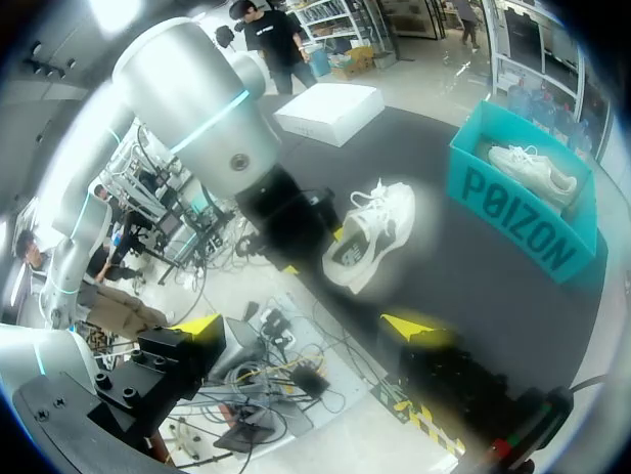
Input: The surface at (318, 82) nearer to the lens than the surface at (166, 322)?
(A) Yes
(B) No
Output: B
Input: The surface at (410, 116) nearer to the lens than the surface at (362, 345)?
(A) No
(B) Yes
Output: A
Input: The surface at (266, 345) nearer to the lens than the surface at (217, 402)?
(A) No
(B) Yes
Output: A
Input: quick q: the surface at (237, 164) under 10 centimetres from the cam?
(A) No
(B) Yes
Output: A
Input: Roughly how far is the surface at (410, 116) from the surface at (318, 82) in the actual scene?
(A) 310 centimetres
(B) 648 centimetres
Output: A
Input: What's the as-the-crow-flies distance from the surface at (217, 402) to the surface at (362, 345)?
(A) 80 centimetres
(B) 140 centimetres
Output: A
